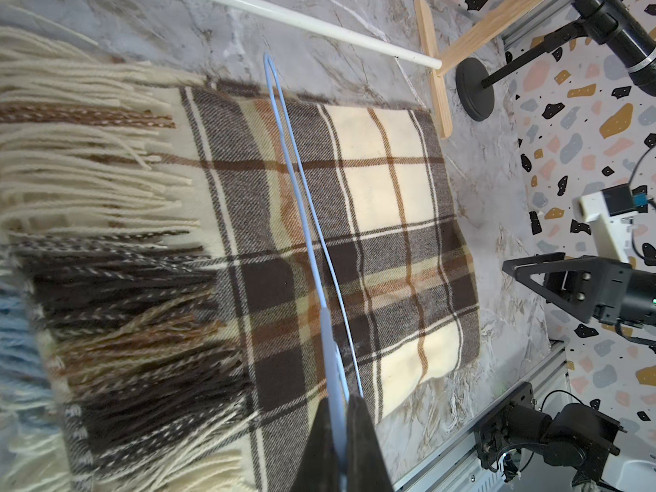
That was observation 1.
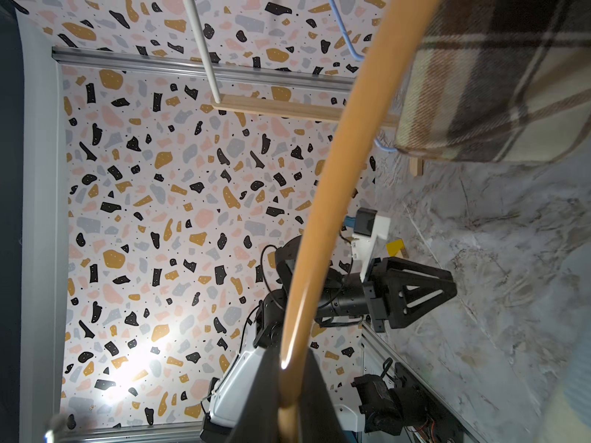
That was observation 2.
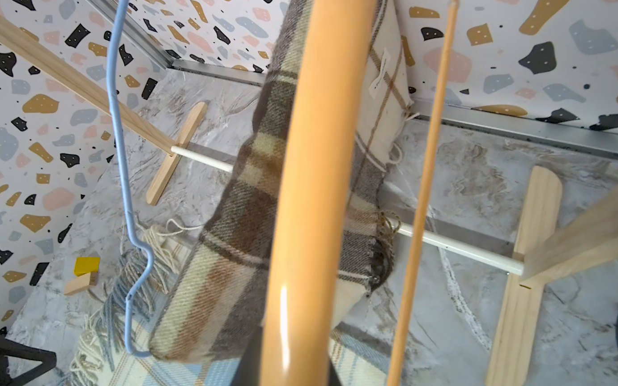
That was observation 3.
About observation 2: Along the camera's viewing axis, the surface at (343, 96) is 82.2 cm out.
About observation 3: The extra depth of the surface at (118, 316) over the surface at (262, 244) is 27.4 cm.
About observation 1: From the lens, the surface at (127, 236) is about 19.4 cm away.
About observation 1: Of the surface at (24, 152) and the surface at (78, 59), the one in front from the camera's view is the surface at (24, 152).
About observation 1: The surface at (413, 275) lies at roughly 34.9 cm from the camera.
